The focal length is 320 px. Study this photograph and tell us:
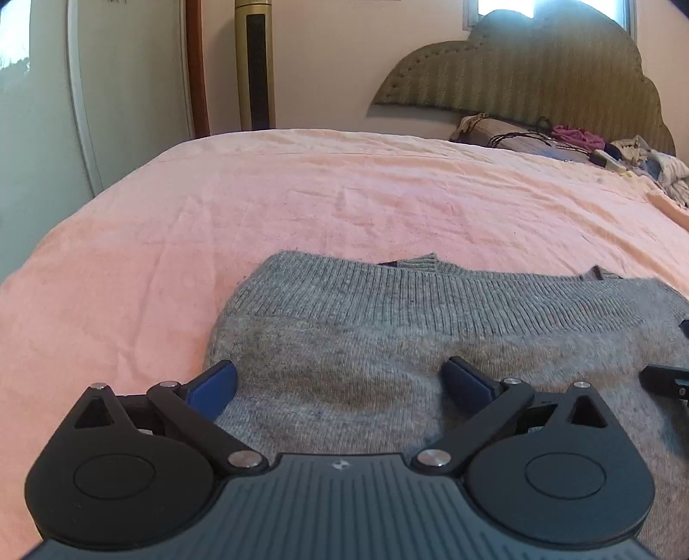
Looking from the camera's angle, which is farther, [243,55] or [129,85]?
[243,55]

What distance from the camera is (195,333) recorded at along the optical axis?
165 millimetres

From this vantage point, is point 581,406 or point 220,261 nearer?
point 581,406

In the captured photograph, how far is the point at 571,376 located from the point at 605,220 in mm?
343

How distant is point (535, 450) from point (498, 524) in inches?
0.91

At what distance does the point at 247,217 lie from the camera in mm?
268

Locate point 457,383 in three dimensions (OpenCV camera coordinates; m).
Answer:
(0.046, 0.037, 0.115)

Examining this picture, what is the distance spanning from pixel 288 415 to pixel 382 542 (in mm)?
80

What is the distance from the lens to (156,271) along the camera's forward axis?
0.677ft

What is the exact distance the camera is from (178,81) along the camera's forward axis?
0.970m

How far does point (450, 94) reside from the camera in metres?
1.083

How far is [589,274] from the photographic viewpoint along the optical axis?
20.5 centimetres

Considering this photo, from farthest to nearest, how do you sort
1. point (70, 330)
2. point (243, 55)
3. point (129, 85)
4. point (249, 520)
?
point (243, 55), point (129, 85), point (70, 330), point (249, 520)

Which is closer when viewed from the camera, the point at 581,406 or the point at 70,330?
the point at 581,406

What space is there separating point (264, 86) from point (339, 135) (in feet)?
2.110

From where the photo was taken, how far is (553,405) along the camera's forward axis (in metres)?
0.076

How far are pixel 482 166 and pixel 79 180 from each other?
80.1 cm

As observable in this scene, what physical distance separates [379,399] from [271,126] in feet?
3.736

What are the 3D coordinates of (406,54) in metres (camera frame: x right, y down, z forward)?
(0.265, -0.918, 1.009)

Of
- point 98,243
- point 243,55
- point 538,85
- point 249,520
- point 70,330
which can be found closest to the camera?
point 249,520

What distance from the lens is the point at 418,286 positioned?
0.171 metres

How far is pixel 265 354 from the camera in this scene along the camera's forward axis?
0.132 m

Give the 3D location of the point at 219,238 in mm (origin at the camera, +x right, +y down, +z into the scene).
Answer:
(-95, -38, 242)
